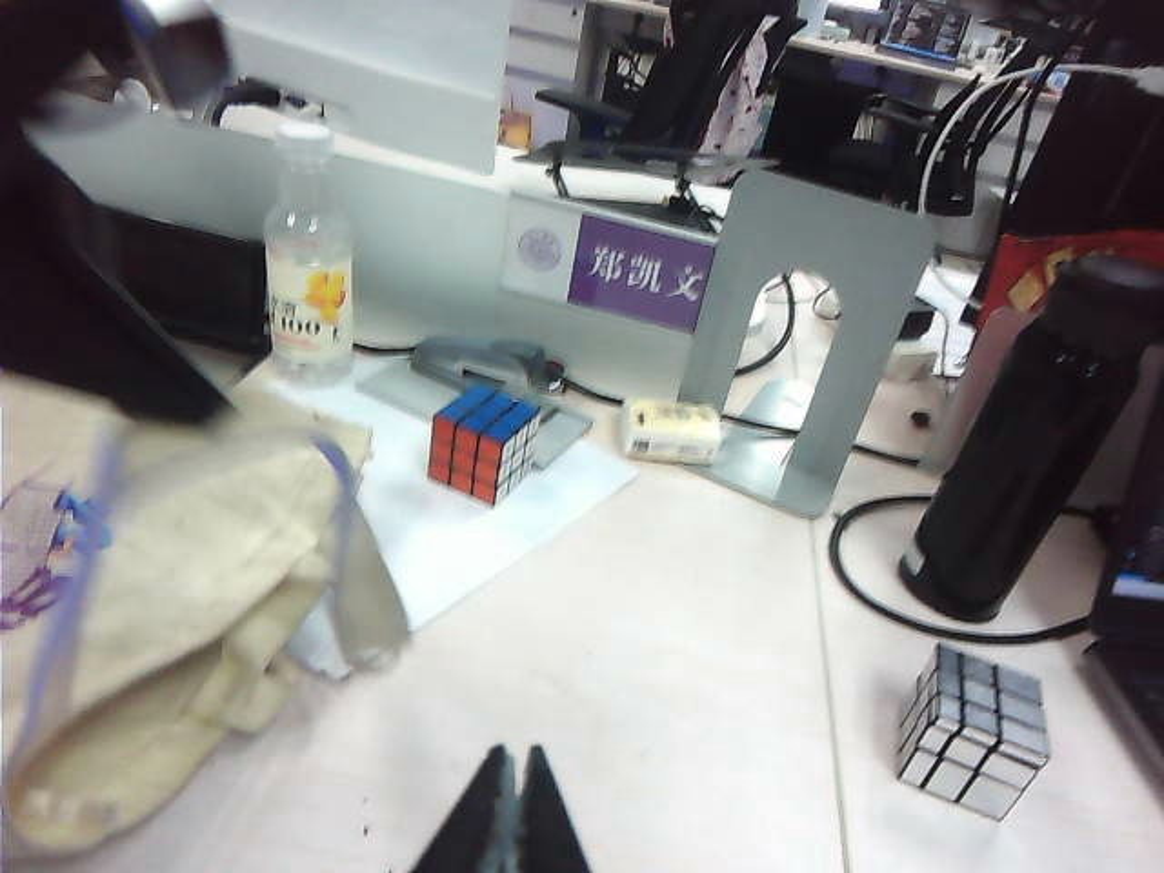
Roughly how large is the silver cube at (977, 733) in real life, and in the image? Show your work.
Actual size ≈ 8.0 cm
Endpoints: (950, 801), (1004, 666)
Apparent size = √((1004 - 950)² + (801 - 666)²) = 145 px
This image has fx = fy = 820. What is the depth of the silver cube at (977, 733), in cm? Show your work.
Depth = focal length × actual size / apparent size = 820 × 8.0 / 145 = 45.2 cm
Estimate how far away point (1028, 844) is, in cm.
44.5
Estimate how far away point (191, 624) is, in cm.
43.4
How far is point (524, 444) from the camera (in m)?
0.611
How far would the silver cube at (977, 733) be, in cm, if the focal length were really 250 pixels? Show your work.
Depth = focal length × actual size / apparent size = 250 × 8.0 / 145 = 13.8 cm
